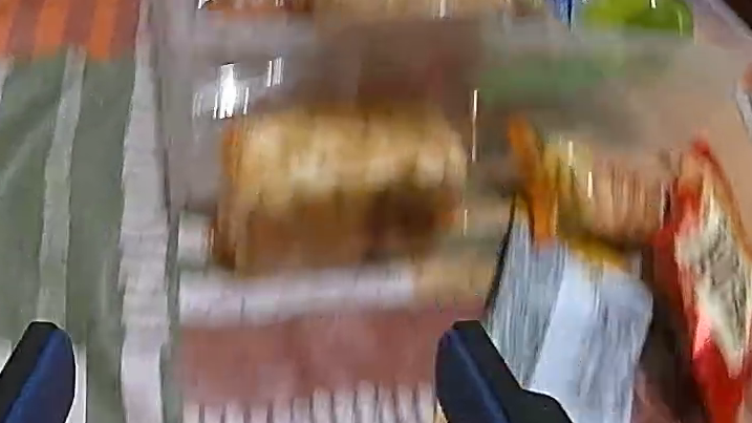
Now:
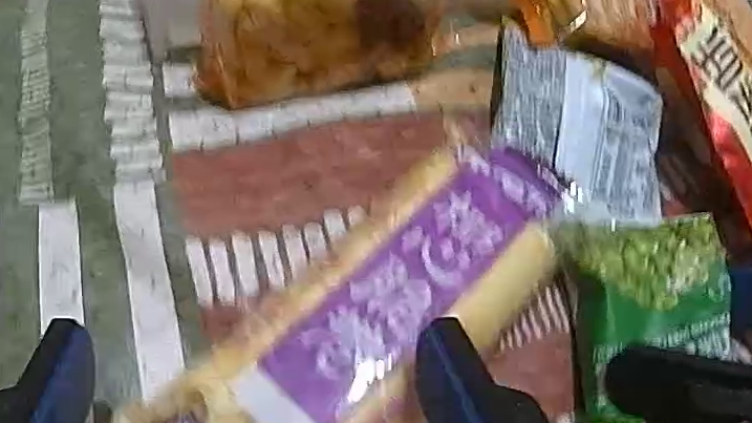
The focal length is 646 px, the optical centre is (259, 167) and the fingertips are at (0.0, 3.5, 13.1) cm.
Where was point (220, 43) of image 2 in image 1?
[235, 222]
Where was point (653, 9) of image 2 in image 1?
[663, 203]
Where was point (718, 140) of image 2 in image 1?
[698, 351]
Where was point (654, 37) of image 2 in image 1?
[657, 236]
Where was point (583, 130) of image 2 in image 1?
[566, 345]
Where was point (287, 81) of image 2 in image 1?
[296, 254]
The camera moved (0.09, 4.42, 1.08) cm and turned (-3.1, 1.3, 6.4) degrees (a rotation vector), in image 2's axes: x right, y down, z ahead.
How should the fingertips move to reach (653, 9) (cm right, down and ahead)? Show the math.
In image 1: (663, 203)
Lens distortion: too large to triangulate
Depth: about 21.9 cm
Right of the camera: about 15.8 cm
Down from the camera: about -6.3 cm
Offset = (right, down, depth) - fingertips = (15.8, -6.3, 21.9) - (0.0, 3.5, 13.1) = (15.8, -9.8, 8.8) cm
Would closing now pinch that exact spot? no
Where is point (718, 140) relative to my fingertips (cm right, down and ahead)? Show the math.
In image 1: (698, 351)
Lens distortion: too large to triangulate
Depth: about 17.3 cm
Right of the camera: about 15.1 cm
Down from the camera: about -0.9 cm
Offset = (right, down, depth) - fingertips = (15.1, -0.9, 17.3) - (0.0, 3.5, 13.1) = (15.1, -4.4, 4.2) cm
Would closing now pinch that exact spot? no
